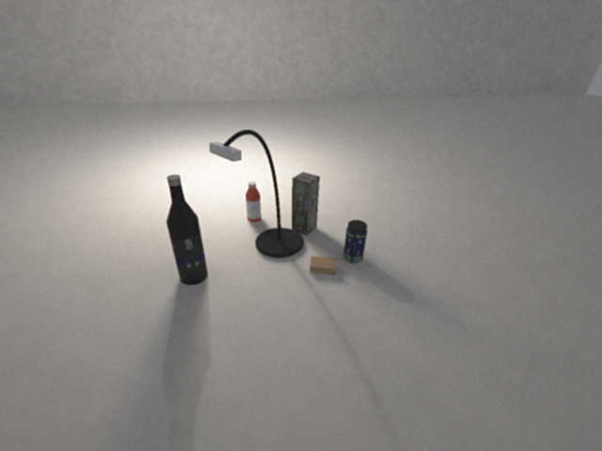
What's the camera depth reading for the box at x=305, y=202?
998 mm.
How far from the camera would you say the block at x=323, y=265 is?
889 mm.
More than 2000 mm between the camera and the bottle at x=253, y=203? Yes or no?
No.
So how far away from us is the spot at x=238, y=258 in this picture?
945 mm.
